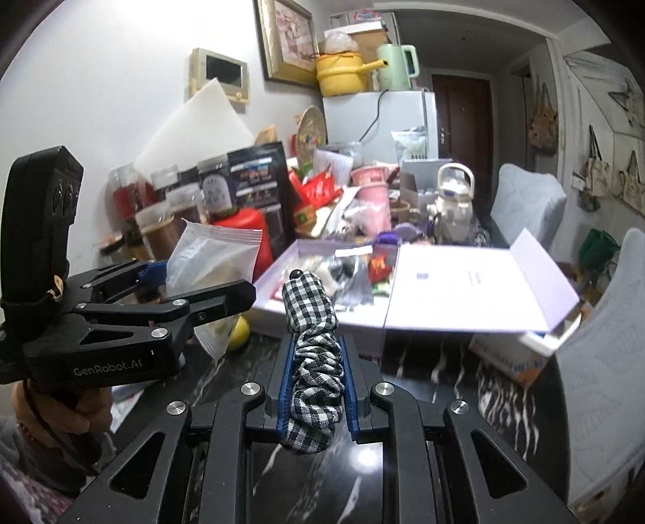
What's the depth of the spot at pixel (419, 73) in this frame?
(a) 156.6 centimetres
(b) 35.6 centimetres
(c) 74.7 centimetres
c
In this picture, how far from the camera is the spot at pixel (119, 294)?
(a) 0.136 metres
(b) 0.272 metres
a
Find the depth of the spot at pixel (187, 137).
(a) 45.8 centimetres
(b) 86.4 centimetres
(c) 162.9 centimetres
a
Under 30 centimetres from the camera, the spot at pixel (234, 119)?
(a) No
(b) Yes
a
